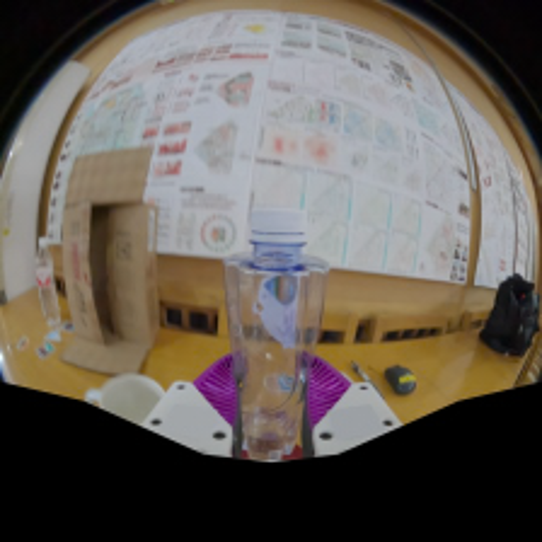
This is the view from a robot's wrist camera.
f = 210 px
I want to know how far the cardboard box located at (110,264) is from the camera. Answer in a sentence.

From where the picture was taken, the cardboard box located at (110,264) is about 338 mm away.

